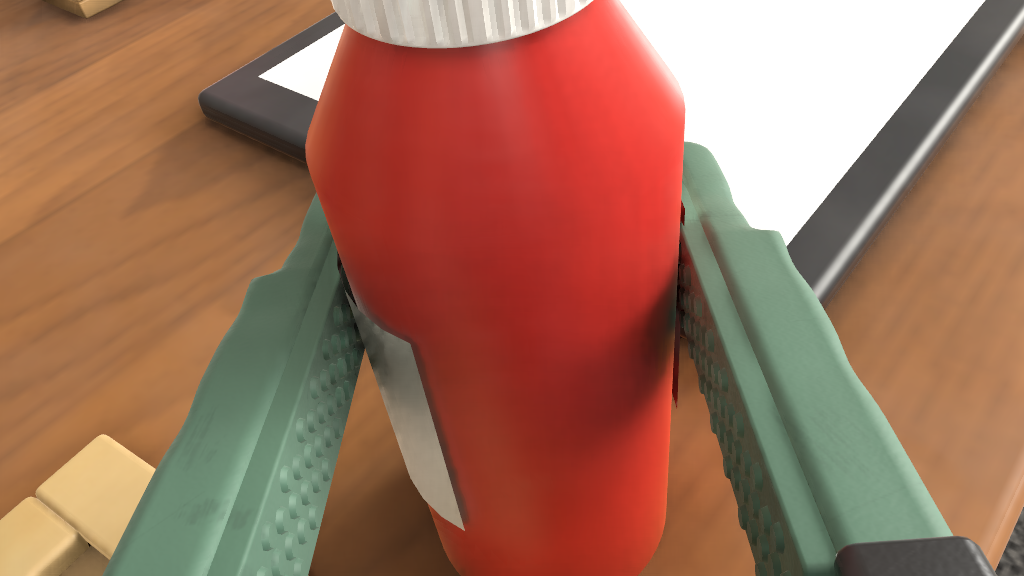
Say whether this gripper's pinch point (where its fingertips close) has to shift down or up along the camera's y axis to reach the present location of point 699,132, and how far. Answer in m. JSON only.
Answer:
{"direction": "up", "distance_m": 0.029}

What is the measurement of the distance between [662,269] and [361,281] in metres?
0.042

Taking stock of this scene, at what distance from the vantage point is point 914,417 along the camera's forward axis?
193 millimetres

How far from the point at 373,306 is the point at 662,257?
0.133 ft

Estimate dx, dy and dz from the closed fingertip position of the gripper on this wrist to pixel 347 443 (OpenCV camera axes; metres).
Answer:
(-0.040, 0.055, 0.038)

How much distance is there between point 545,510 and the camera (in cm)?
14.3

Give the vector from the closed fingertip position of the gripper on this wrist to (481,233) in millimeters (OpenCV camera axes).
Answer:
(-4, 11, -68)

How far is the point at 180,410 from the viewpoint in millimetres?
219

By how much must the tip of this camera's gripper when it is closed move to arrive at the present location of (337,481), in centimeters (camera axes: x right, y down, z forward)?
(-4.1, 6.2, 3.1)

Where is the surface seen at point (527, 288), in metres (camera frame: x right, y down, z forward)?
(0.002, 0.000, 0.106)

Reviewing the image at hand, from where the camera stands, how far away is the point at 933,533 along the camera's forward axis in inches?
3.05

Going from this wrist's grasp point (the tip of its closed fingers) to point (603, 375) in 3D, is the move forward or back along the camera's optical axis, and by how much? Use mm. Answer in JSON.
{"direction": "back", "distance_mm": 45}

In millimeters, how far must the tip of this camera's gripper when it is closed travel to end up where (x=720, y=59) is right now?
150

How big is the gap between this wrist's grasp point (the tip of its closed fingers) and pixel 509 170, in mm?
70

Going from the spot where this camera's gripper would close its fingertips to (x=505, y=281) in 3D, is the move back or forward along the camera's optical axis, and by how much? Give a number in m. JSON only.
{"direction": "back", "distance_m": 0.063}

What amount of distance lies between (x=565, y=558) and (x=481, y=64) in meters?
0.096

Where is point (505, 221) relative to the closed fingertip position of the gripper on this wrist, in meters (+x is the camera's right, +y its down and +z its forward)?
(-0.002, 0.010, -0.068)

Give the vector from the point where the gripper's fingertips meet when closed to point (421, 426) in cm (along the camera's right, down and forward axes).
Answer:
(-1.5, 3.9, -3.4)

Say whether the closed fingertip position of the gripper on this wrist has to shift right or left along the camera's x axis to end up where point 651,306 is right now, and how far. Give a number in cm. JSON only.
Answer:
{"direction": "right", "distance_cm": 1.9}

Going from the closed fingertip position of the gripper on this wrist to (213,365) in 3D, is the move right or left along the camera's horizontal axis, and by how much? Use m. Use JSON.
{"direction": "left", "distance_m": 0.040}
